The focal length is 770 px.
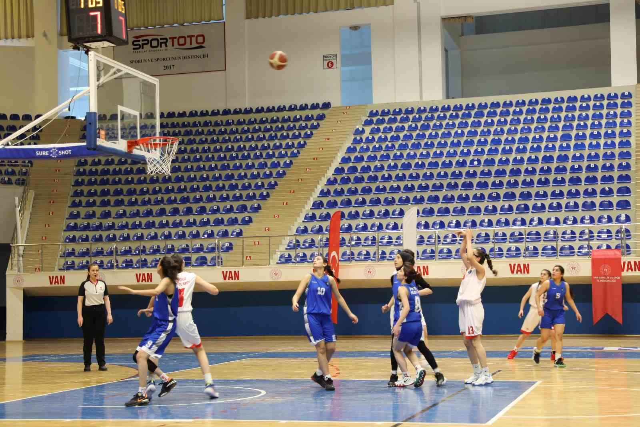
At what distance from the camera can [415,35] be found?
101 feet

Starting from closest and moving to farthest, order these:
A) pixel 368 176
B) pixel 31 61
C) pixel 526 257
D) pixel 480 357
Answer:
pixel 480 357, pixel 526 257, pixel 368 176, pixel 31 61

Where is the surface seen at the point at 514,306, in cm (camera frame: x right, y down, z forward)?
(558, 265, 2197)

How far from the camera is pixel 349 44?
32031 mm

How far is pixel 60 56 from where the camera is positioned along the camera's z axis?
111 ft

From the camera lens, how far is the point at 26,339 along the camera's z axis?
26.1 metres

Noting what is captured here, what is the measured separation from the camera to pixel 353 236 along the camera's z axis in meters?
22.7

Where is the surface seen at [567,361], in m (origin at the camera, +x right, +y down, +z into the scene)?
(4.68, 2.80, 14.54)

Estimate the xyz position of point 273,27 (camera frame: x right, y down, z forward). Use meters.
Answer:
(-1.99, -7.92, 32.69)

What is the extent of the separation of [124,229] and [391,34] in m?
13.2

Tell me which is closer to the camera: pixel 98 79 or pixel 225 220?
pixel 98 79

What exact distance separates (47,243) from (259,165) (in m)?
8.19

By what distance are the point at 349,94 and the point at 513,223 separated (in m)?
11.6

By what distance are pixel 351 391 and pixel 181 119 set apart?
77.2 ft

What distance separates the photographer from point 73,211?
1112 inches

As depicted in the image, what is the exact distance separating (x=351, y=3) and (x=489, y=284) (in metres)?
15.1

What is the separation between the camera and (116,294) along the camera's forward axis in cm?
2536

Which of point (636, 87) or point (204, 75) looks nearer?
point (636, 87)

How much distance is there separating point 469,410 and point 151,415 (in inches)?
143

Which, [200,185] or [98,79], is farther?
[200,185]

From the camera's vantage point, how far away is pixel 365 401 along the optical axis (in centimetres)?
959

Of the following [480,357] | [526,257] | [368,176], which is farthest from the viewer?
[368,176]

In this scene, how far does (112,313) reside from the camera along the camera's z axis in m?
25.3
